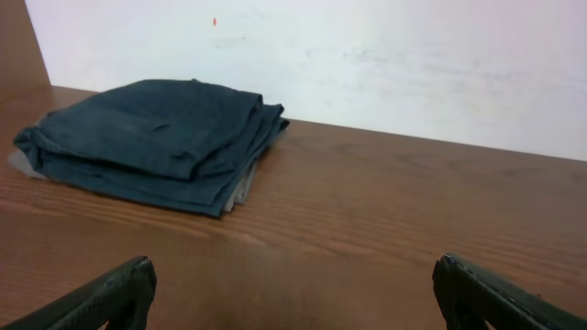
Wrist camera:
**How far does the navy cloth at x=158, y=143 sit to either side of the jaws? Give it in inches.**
left by 6.5 in

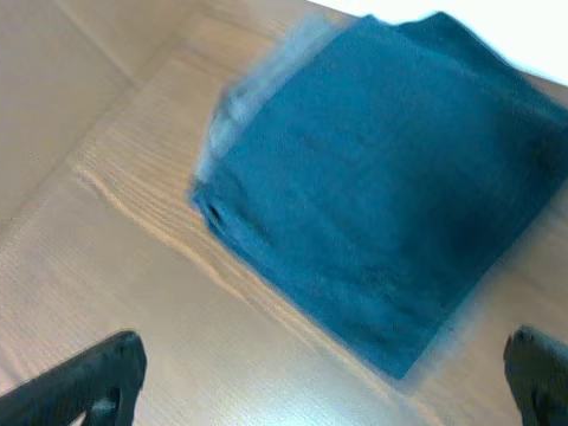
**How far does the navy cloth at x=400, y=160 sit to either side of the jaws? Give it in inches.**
right by 2.6 in

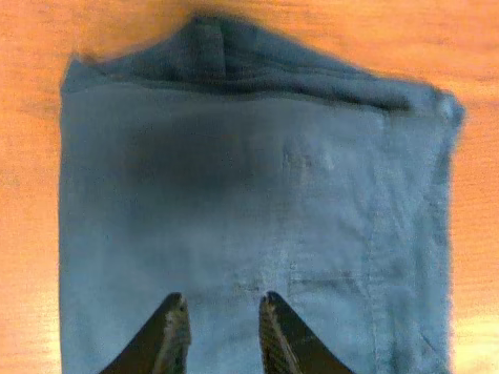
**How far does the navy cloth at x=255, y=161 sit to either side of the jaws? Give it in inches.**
right by 0.9 in

